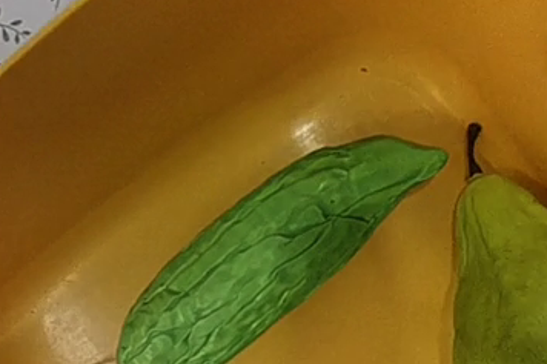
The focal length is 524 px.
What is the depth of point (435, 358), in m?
0.18
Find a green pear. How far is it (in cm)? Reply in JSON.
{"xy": [544, 310], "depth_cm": 11.9}
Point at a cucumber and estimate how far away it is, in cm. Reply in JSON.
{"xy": [268, 255], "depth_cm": 15.6}
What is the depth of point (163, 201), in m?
0.20
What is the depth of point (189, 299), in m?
0.16
